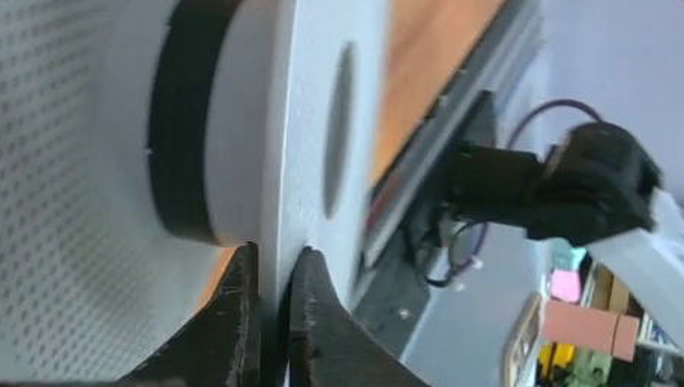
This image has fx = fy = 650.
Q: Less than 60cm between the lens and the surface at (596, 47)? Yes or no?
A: no
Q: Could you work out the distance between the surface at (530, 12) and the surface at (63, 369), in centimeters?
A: about 67.2cm
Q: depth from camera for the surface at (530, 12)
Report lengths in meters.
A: about 0.730m
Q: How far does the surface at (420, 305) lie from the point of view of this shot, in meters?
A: about 0.548m
